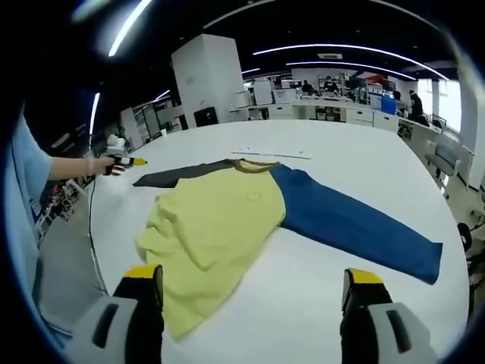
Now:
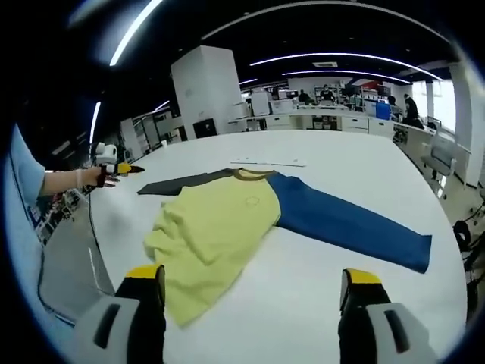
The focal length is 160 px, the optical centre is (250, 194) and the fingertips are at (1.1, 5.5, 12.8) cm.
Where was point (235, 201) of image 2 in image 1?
[235, 196]
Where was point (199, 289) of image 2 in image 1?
[193, 299]
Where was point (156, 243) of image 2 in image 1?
[148, 245]
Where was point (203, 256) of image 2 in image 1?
[199, 261]
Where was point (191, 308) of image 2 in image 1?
[187, 319]
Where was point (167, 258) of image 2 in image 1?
[161, 261]
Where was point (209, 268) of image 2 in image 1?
[205, 274]
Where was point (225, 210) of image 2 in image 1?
[224, 206]
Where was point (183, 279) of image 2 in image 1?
[176, 287]
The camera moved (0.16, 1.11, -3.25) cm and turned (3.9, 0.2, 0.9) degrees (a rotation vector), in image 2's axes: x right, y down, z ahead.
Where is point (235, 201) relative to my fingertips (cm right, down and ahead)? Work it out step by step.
Same point in image 1: (235, 196)
Lens distortion: small
With the camera's turn undone = (235, 196) rotated by (-3.9, -0.2, -0.9) degrees = (235, 207)
Shift in y = 207 − 201 = 6 px, too small to triangulate
Depth ≈ 37.0 cm
Right of the camera = (x − centre x) × depth ÷ focal length = (235 − 250) × 37.0 ÷ 160 = -3.5 cm
Down from the camera = (y − centre y) × depth ÷ focal length = (201 − 194) × 37.0 ÷ 160 = 1.6 cm
From the fingertips = (right, down, depth) − fingertips = (-3.5, 1.6, 37.0) − (1.1, 5.5, 12.8) = (-4.6, -3.9, 24.2) cm
Between the fingers? no
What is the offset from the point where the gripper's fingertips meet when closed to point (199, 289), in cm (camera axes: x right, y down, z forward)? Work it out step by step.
Same point in image 1: (193, 299)
Lens distortion: too large to triangulate
Depth ≈ 18.7 cm
Right of the camera ≈ -7.1 cm
Down from the camera ≈ 13.3 cm
From the fingertips = (right, down, depth) − fingertips = (-7.1, 13.3, 18.7) − (1.1, 5.5, 12.8) = (-8.2, 7.8, 5.9) cm
Between the fingers? no
